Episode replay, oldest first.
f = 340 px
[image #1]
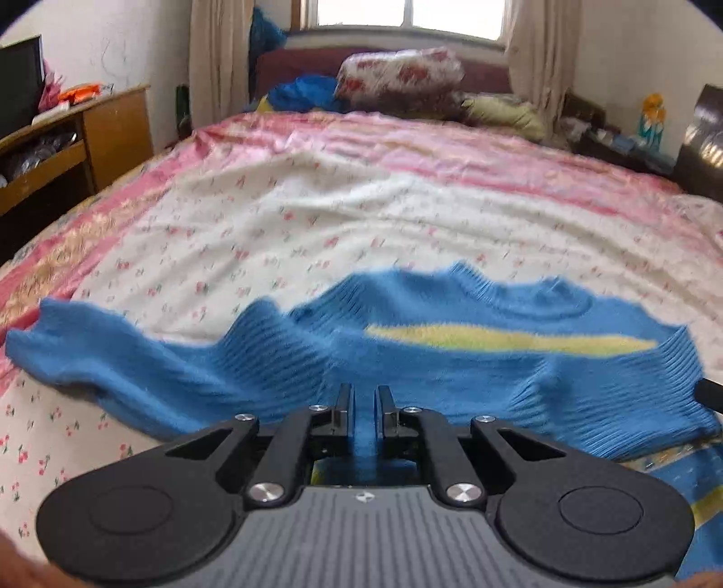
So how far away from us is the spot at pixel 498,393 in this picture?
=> ~18.0 cm
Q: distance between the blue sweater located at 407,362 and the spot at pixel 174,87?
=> ~247.0 cm
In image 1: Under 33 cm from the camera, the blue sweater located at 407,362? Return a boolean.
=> True
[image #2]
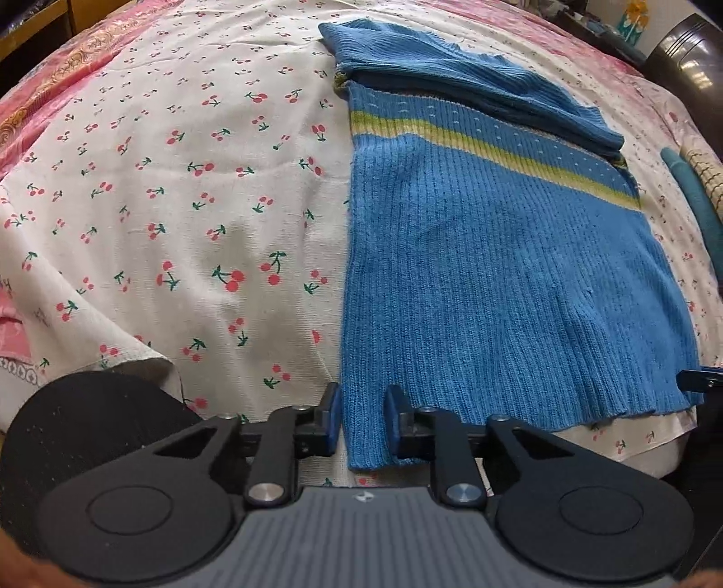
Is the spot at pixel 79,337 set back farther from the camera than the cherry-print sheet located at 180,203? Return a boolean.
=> False
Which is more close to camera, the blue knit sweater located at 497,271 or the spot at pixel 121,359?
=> The spot at pixel 121,359
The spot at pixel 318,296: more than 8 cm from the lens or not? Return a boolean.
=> True
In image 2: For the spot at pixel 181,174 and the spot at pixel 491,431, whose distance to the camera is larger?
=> The spot at pixel 181,174
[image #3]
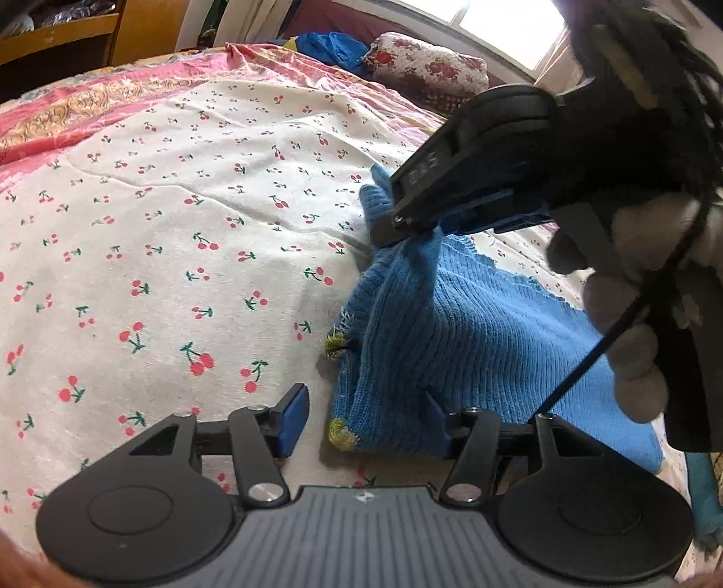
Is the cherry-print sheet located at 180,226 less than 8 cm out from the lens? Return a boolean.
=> False
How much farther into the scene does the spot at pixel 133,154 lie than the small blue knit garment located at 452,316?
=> ~6.5 cm
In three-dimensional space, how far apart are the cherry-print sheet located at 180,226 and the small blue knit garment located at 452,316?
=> ~17.7 cm
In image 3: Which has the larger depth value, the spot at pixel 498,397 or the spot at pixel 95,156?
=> The spot at pixel 95,156
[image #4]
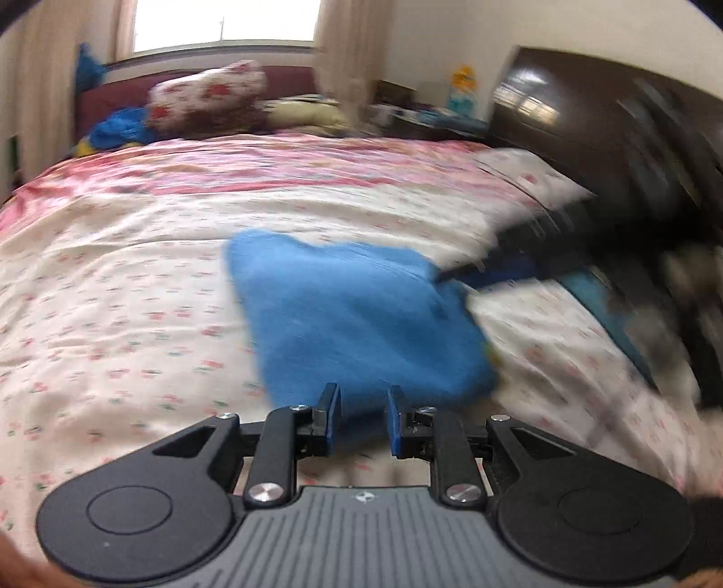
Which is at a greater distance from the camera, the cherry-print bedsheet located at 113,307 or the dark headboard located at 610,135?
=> The dark headboard
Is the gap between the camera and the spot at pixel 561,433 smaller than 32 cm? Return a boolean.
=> True
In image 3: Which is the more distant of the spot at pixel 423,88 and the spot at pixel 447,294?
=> The spot at pixel 423,88
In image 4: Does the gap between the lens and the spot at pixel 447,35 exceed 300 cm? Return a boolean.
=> False
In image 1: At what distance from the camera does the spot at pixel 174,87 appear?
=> ~161.3 cm
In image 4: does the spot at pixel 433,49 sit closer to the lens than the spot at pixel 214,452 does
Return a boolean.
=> False
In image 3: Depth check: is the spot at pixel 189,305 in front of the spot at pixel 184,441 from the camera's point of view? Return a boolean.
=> False
